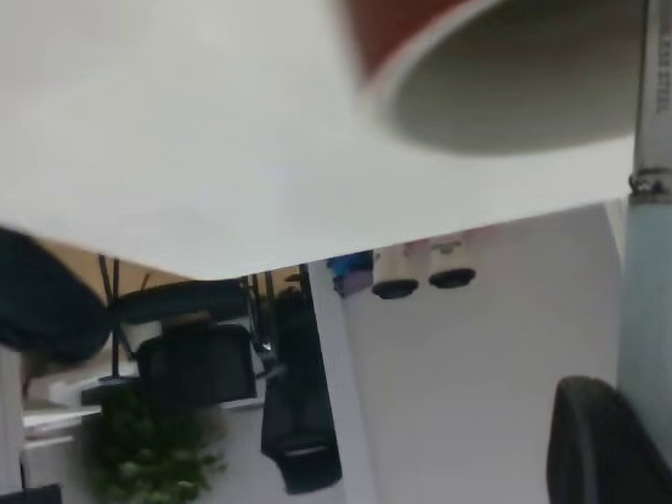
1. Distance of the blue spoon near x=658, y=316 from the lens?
Approx. 0.122 m.
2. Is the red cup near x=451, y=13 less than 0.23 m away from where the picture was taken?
Yes.
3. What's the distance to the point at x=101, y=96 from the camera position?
Approx. 0.308 m.
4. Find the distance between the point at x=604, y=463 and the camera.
Approx. 0.097 m.
